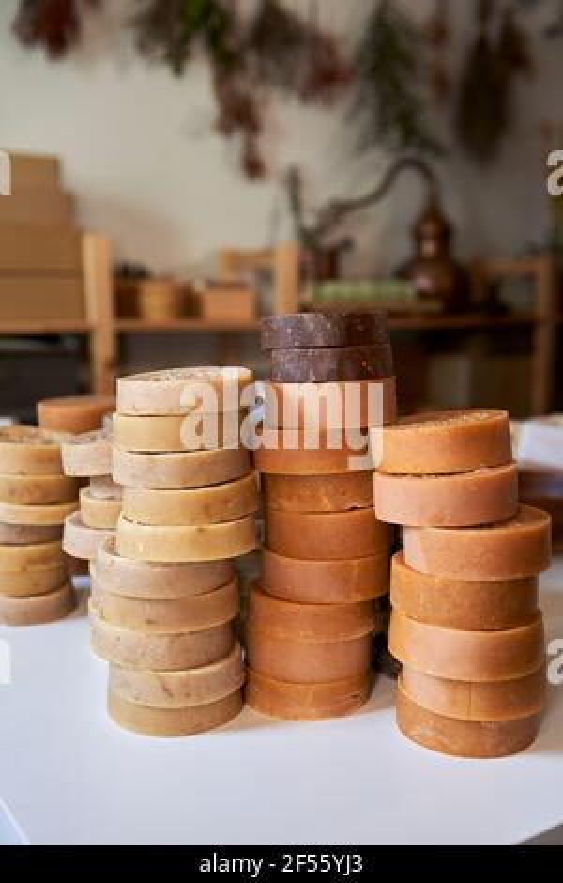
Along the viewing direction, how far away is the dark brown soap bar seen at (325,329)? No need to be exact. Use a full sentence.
The depth at the dark brown soap bar seen at (325,329) is 650 millimeters.
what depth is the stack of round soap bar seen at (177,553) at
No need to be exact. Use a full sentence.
Along the camera's viewing axis, the stack of round soap bar seen at (177,553) is 623 millimeters out.
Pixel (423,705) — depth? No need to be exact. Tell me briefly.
Along the camera's viewing axis, pixel (423,705) is 613 millimeters out.
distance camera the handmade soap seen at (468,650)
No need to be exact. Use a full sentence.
The z-distance from the camera to the handmade soap seen at (468,650) is 599 millimeters.
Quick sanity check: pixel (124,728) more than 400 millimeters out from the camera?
yes
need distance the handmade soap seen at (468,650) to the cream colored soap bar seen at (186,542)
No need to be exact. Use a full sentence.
The direct distance between the handmade soap seen at (468,650) and the cream colored soap bar seen at (186,542) works out to 157 millimeters.
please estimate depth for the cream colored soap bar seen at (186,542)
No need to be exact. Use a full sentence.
Relative to the camera, the cream colored soap bar seen at (186,542) sits at a depth of 623 millimeters.
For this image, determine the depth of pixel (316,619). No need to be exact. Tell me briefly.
Pixel (316,619) appears at a camera distance of 647 millimeters.
